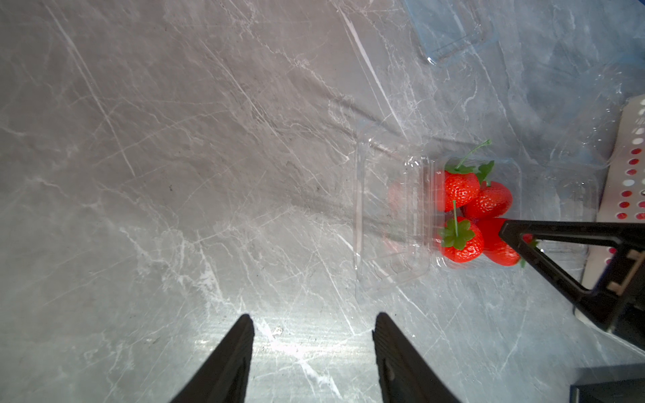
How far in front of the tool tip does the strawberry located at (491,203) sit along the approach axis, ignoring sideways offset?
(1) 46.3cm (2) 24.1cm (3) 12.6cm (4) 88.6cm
3
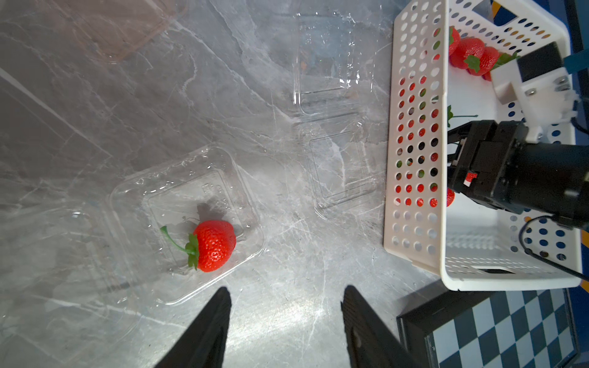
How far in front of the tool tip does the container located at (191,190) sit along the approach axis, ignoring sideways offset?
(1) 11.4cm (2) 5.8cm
1
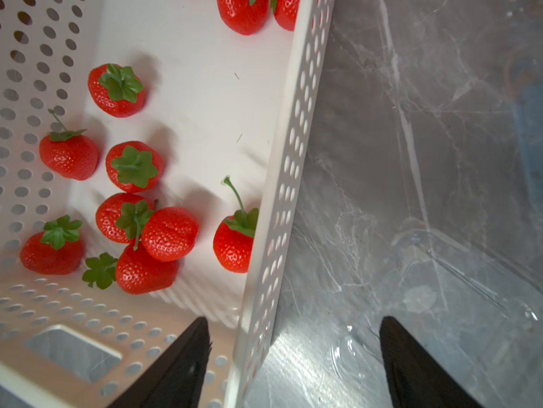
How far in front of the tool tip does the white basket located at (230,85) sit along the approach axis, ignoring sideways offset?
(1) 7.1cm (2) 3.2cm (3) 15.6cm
3
